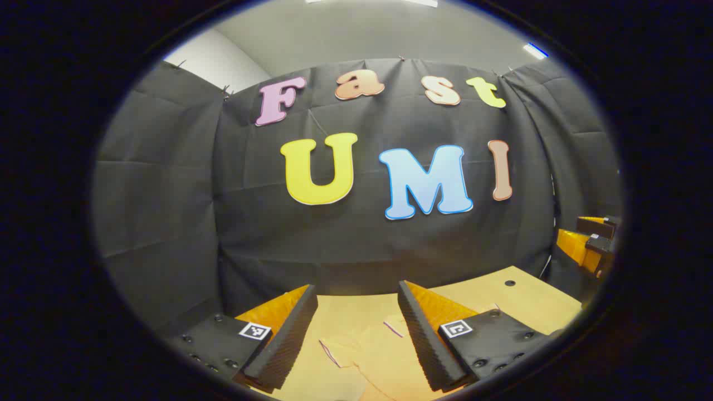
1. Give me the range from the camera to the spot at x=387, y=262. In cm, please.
42.3 cm
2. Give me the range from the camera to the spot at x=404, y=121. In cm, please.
40.5 cm
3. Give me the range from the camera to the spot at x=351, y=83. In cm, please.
41.3 cm
